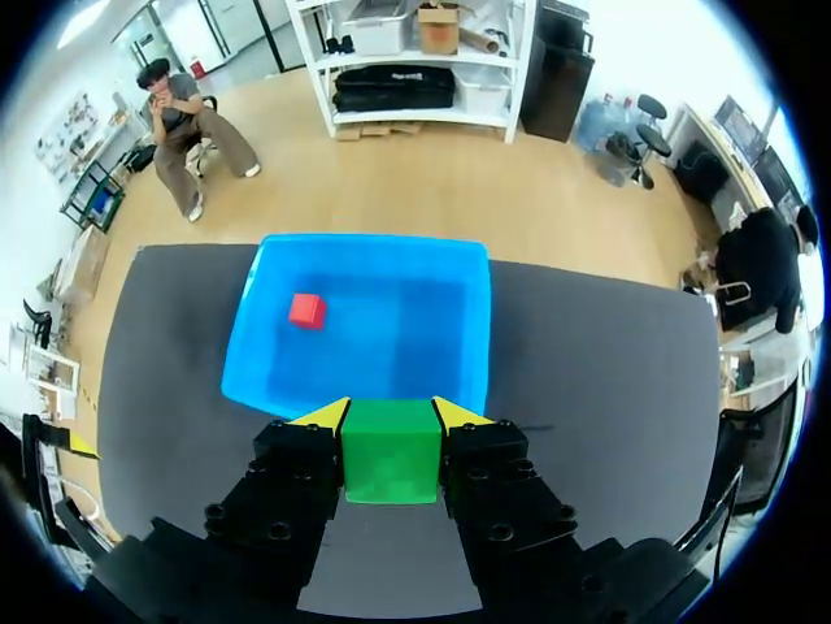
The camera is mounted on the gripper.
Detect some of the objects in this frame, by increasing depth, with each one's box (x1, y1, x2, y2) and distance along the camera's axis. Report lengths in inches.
- red cube: [290, 294, 326, 330]; 10.5 in
- blue plastic tray: [222, 234, 491, 420]; 11.3 in
- white plastic bin: [453, 65, 510, 116]; 43.3 in
- black bag: [332, 65, 456, 112]; 47.8 in
- white shelf: [334, 105, 508, 127]; 50.6 in
- black office chair: [186, 96, 218, 178]; 61.8 in

